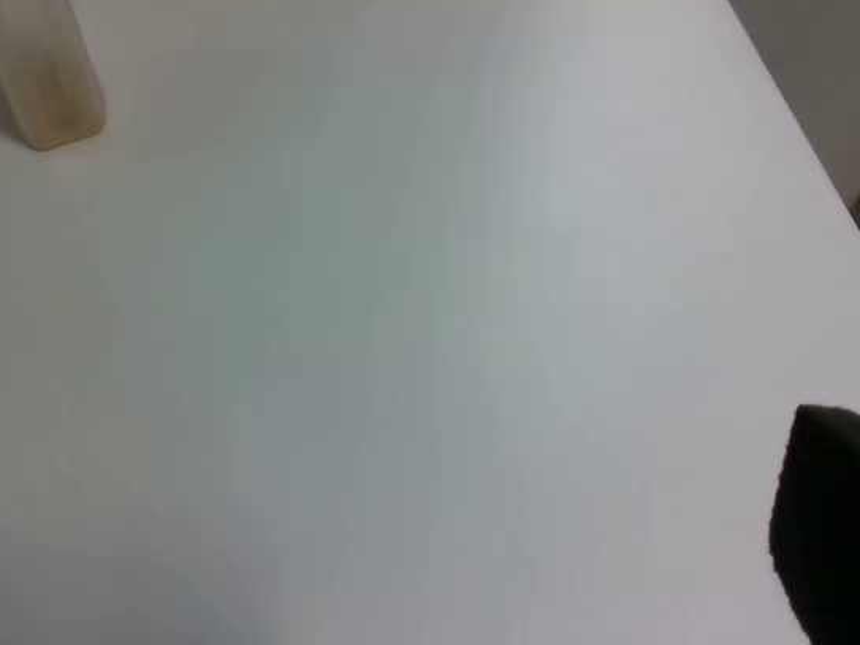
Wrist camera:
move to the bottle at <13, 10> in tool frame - left 5.6 in, up 0.9 in, forward 12.1 in
